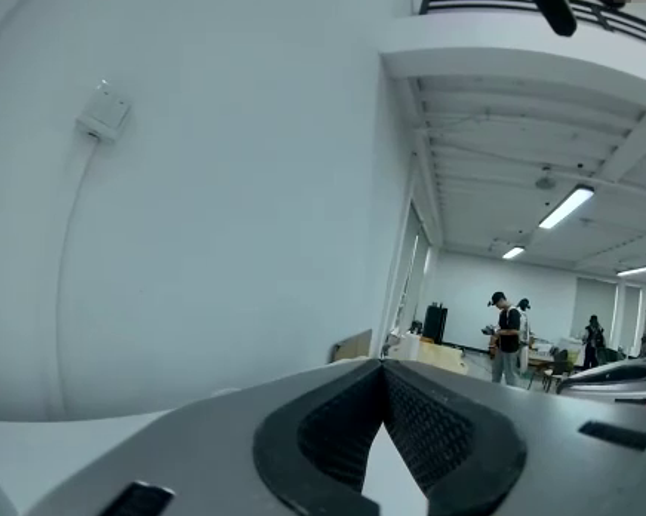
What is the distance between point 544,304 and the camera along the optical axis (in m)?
3.069

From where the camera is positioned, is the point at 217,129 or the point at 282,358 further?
the point at 282,358

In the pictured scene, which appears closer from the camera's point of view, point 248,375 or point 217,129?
point 217,129

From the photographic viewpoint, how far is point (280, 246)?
745 mm

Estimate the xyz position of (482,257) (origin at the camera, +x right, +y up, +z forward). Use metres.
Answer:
(3.310, 0.007, 3.913)

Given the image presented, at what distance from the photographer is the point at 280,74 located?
22.92 inches

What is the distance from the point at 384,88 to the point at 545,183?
1.656m

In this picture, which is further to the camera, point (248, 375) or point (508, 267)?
point (508, 267)

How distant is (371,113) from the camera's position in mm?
1100

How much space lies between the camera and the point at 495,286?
12.090ft

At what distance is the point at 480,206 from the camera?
2.791 m

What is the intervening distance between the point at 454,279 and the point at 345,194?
4168 mm

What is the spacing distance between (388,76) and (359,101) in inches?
20.19

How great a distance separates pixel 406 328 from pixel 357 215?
143.76 inches

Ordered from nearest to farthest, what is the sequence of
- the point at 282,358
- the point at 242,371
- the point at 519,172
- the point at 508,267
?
the point at 242,371 → the point at 282,358 → the point at 519,172 → the point at 508,267

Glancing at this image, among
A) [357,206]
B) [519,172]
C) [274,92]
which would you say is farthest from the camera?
[519,172]

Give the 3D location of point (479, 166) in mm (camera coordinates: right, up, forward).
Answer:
(1709, 1051, 1994)

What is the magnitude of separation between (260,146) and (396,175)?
4.351 feet

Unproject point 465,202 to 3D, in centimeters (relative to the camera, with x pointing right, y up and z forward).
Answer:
(213.5, 86.4, 286.9)

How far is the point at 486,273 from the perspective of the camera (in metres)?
3.819

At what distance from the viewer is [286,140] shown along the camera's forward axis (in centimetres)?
67.6

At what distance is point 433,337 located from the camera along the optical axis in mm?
4121

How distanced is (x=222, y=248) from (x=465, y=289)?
15.530 feet
